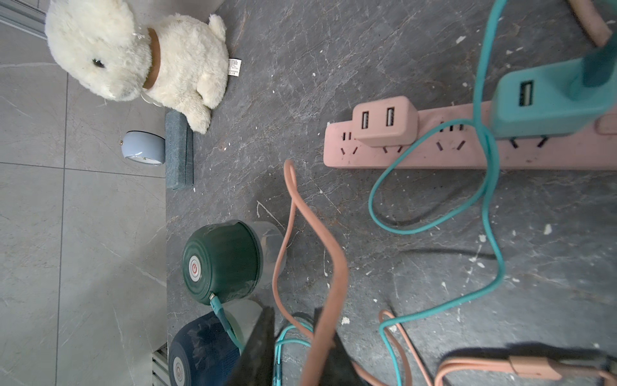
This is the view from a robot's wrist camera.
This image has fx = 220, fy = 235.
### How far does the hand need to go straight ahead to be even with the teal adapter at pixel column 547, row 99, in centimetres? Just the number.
5.5

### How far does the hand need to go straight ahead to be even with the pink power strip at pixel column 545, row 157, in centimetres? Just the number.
7.3

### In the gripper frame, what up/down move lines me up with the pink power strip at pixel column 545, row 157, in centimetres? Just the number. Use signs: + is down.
-4.5

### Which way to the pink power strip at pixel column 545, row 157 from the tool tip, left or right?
right

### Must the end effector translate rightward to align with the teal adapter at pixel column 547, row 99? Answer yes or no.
Yes.

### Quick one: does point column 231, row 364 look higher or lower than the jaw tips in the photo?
Lower.

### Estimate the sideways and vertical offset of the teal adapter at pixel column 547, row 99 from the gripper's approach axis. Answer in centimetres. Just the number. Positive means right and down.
(12.5, -7.9)

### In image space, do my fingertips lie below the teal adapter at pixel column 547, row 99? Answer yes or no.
Yes.

